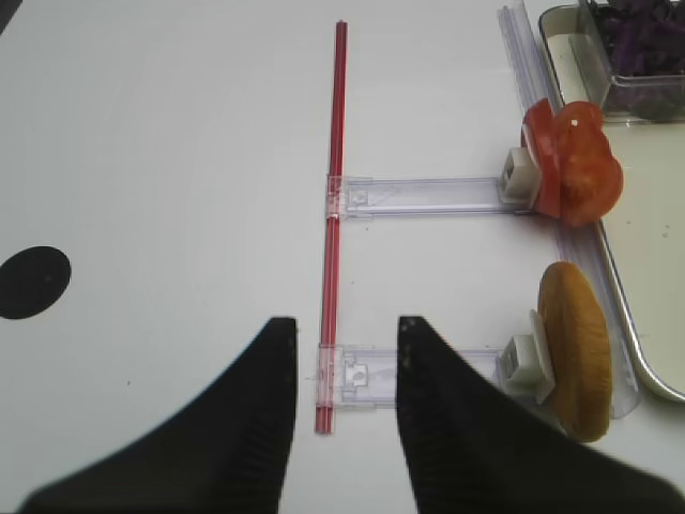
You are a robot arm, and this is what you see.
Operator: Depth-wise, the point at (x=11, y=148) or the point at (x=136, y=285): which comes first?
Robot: the point at (x=136, y=285)
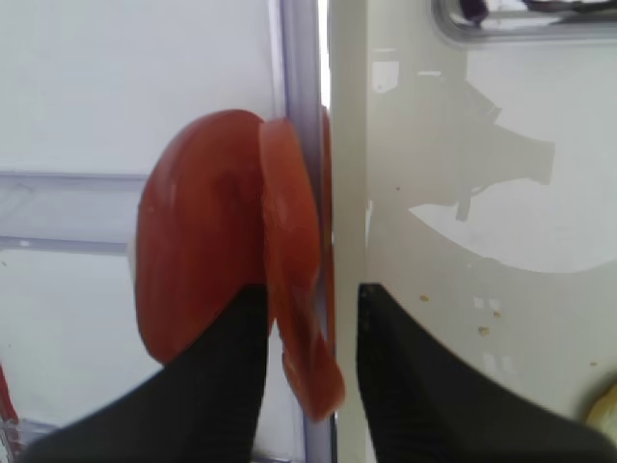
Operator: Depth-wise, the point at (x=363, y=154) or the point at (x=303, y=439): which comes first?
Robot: the point at (x=363, y=154)
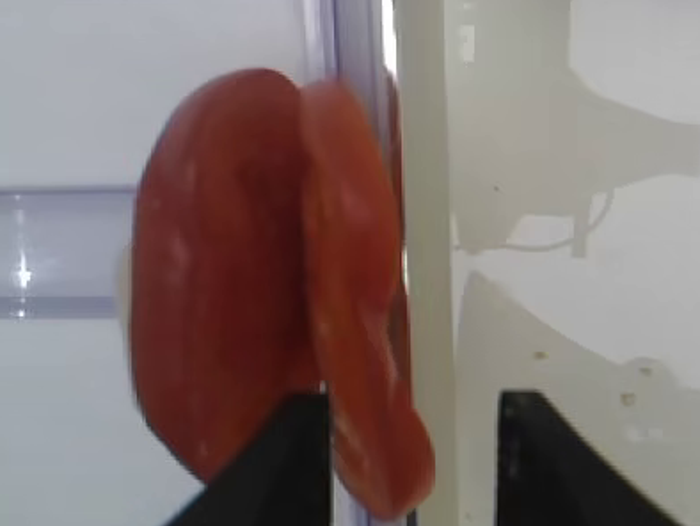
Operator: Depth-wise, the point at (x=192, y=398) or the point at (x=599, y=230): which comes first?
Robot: the point at (x=192, y=398)
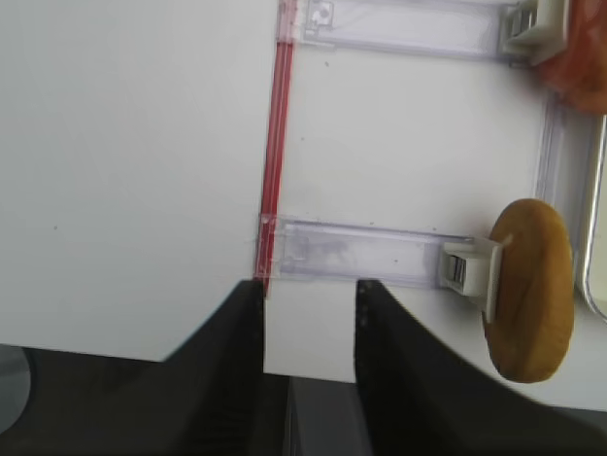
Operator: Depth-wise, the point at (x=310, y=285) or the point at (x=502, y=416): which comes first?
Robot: the point at (x=502, y=416)
